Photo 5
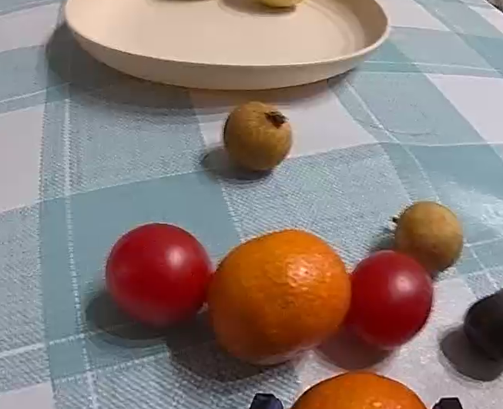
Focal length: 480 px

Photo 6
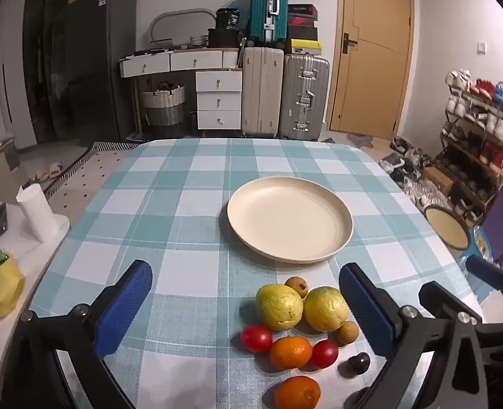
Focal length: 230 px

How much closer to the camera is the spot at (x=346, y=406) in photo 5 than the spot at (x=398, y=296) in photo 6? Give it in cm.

17.4 centimetres.

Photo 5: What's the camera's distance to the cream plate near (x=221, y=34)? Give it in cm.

31.8 centimetres.

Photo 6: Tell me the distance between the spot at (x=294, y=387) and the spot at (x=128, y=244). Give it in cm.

32.1 centimetres.

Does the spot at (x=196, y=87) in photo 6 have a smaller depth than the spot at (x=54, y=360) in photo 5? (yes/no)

No.

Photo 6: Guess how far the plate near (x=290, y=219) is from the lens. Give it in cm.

40.1 centimetres.

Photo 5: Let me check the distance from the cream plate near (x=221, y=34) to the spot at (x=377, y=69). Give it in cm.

11.0 centimetres.

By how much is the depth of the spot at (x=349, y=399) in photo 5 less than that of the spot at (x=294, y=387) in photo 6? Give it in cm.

6.1 centimetres.

